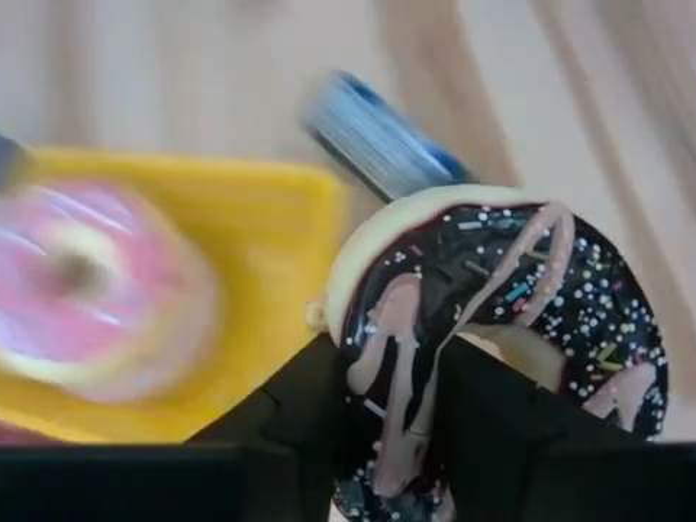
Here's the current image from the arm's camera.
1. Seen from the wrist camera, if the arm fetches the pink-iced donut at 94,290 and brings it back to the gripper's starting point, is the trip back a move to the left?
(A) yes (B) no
B
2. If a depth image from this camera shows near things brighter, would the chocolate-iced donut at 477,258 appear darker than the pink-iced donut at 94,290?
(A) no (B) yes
A
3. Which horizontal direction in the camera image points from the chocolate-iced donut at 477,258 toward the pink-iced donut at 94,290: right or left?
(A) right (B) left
B
